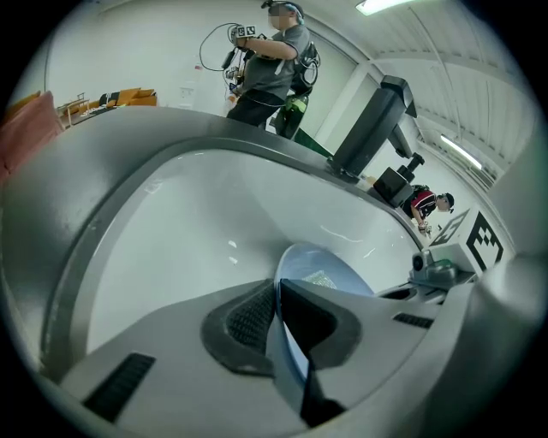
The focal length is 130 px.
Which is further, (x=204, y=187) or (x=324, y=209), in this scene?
(x=324, y=209)

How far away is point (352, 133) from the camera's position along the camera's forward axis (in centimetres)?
16.1

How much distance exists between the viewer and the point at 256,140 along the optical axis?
5.12 inches

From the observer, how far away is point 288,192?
0.158m

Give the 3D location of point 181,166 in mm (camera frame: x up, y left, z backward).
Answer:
(41, 73, -85)

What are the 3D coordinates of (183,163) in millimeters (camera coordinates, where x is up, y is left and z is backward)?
(43, 72, -86)

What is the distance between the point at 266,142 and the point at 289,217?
0.101 metres

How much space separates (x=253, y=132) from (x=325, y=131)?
3.069 metres

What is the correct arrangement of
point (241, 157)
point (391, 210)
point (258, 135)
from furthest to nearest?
1. point (391, 210)
2. point (258, 135)
3. point (241, 157)

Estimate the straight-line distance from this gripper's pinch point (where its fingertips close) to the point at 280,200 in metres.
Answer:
0.091

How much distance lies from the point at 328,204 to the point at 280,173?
9.0 cm

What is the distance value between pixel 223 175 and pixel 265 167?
4.6 cm

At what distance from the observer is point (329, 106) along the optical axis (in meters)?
2.046

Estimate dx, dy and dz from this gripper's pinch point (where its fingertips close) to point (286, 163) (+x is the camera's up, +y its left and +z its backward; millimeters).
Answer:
(115, -5, -30)

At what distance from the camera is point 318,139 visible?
8.293ft

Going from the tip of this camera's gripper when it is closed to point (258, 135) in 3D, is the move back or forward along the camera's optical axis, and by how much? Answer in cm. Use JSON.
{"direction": "forward", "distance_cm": 3.7}

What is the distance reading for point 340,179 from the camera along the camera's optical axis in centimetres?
16.4

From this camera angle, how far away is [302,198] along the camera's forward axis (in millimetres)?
168

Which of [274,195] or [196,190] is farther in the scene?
[274,195]

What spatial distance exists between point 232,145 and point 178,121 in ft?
0.244

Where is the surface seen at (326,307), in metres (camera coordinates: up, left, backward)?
(-0.051, -0.029, -0.062)

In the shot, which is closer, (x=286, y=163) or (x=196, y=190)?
(x=196, y=190)

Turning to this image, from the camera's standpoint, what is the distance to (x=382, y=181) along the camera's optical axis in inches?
10.08

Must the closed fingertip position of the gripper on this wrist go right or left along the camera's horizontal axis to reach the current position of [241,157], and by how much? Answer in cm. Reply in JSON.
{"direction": "left", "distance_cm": 4.2}

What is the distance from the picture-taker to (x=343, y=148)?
6.95 inches

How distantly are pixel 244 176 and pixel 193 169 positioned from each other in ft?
0.169

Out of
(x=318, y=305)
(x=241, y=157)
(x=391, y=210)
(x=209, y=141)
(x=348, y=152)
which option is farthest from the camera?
(x=391, y=210)
